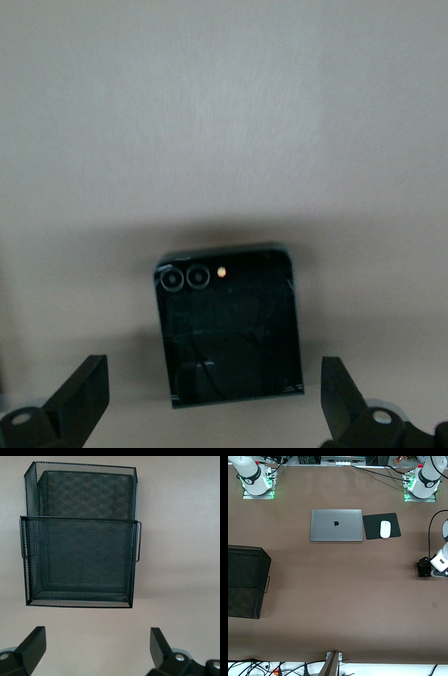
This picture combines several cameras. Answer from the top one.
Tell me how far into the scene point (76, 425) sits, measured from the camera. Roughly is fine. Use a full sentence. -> Point (76, 425) has a depth from the camera of 0.12 meters.
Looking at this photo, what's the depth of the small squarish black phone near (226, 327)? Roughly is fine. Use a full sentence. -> The small squarish black phone near (226, 327) lies at roughly 0.18 meters from the camera.
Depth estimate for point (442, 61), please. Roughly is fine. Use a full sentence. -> The picture puts point (442, 61) at a depth of 0.18 meters.
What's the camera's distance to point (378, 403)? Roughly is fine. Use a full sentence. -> The estimated depth of point (378, 403) from the camera is 0.20 meters.
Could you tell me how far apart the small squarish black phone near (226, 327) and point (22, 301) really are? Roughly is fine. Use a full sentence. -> distance from the small squarish black phone near (226, 327) to point (22, 301) is roughly 0.11 meters
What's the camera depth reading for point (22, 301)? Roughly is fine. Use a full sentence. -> In this image, the depth of point (22, 301) is roughly 0.20 meters.
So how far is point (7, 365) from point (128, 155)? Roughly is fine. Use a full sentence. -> The distance from point (7, 365) to point (128, 155) is 0.13 meters.
